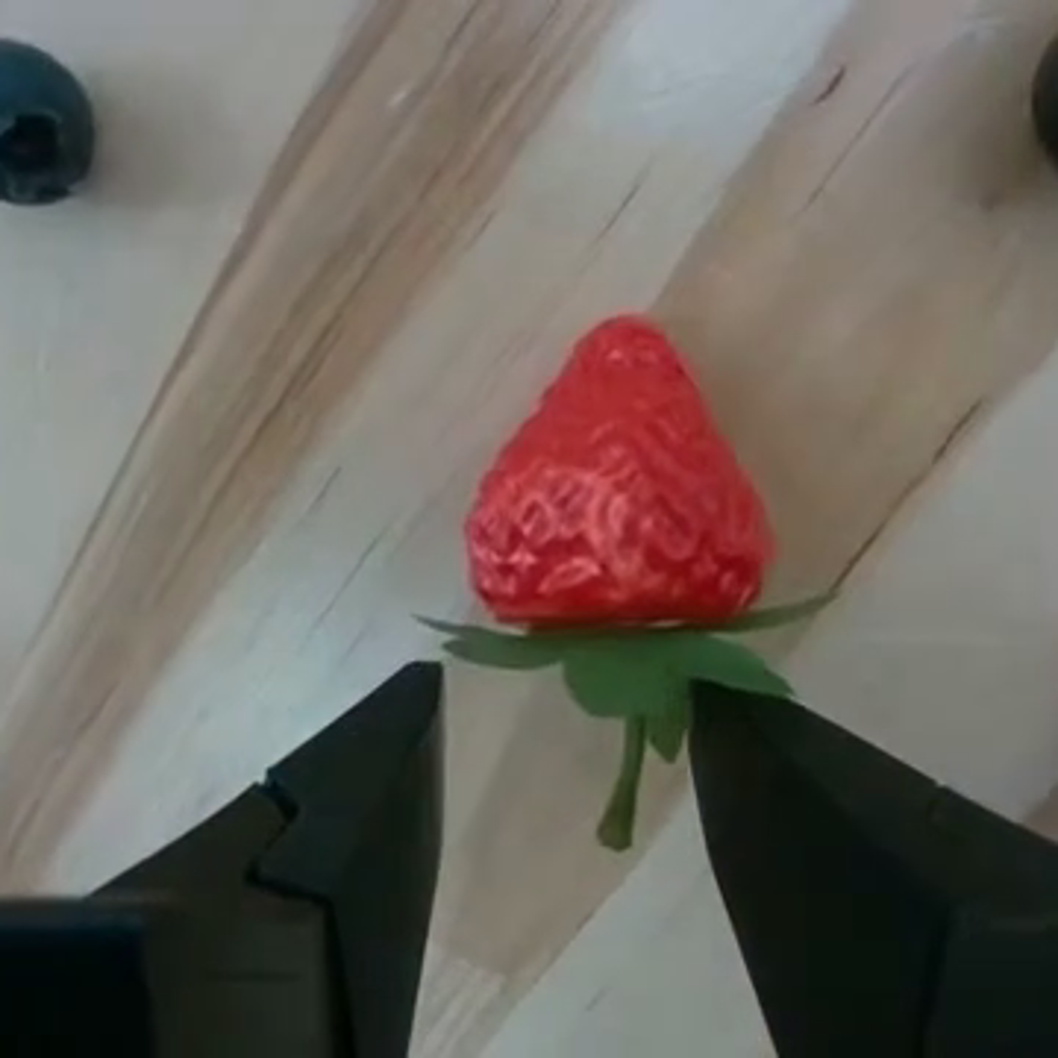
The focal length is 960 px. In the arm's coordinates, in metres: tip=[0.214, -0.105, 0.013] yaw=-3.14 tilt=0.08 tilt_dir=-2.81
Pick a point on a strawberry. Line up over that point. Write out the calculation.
Strawberry: pixel (618, 486)
Where the gripper would land: (572, 704)
Error right in the image ≈ 0.004 m
Error up in the image ≈ 0.027 m
Image right, in the arm's axes = (cos(yaw), sin(yaw)) = (cos(-3.14), sin(-3.14)) = (-1.000, -0.002)
Image up, in the arm's axes = (-sin(yaw), cos(yaw)) = (0.002, -1.000)
Move = error right × image right + error up × image up = 0.004 × (-1.000, -0.002) + 0.027 × (0.002, -1.000) = (-0.004, -0.027) m
New position = tip + move = (0.214, -0.105) + (-0.004, -0.027) = (0.210, -0.132) m
Length of the move = √((-0.004)² + (-0.027)²) = 0.027 m
Lined up before moving (within 0.02 m)? 0.027 ≥ 0.02, so no
